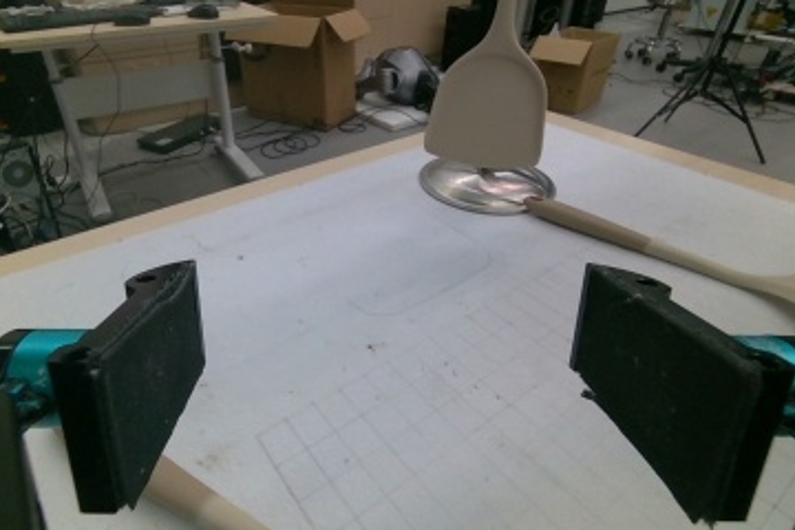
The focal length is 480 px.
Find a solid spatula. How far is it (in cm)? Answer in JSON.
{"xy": [484, 133], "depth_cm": 43.7}
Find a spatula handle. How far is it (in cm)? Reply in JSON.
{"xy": [548, 210], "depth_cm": 46.4}
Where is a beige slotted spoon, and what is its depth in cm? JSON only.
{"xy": [637, 239], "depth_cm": 42.2}
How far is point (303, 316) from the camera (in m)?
0.360
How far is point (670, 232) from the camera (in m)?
0.453
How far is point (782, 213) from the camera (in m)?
0.484
